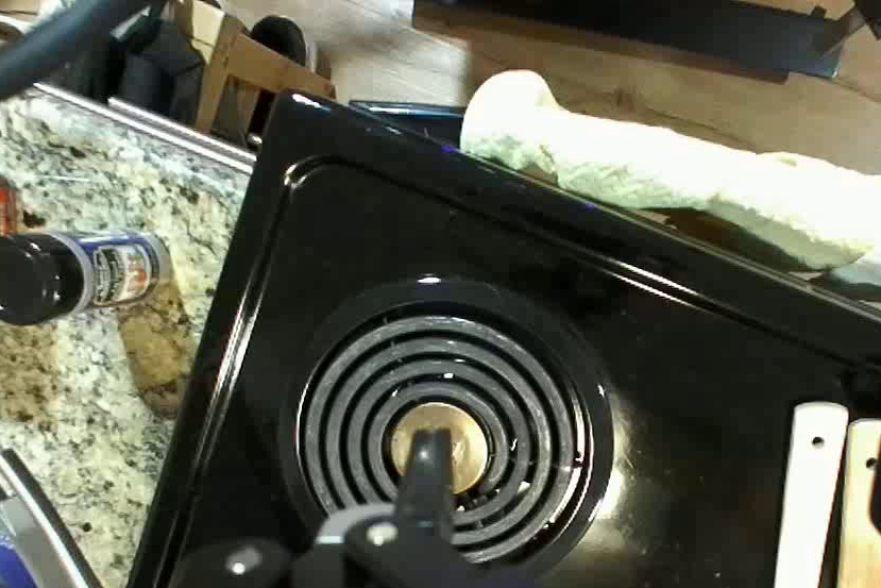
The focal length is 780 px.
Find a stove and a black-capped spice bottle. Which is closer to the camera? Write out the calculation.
Stove: at (444, 296), depth ≈ 41.5 cm
Black-capped spice bottle: at (47, 274), depth ≈ 37.0 cm
Depths: 37.0 < 41.5
Closer to the camera: black-capped spice bottle
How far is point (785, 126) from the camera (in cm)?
125.4
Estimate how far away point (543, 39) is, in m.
1.242
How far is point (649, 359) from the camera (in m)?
0.423
